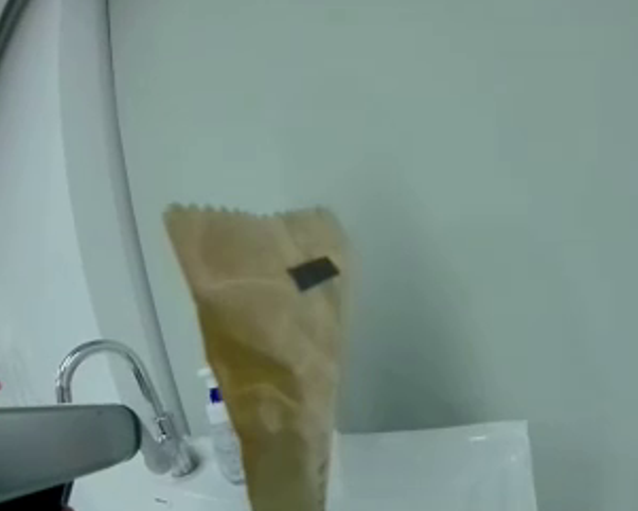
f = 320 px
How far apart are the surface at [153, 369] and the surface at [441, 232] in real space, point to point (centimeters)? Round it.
69 centimetres.

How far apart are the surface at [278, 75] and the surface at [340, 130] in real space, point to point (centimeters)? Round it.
18 centimetres.

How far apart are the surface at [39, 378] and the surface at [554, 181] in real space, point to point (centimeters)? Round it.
152 centimetres.

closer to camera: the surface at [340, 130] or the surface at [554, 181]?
The surface at [554, 181].

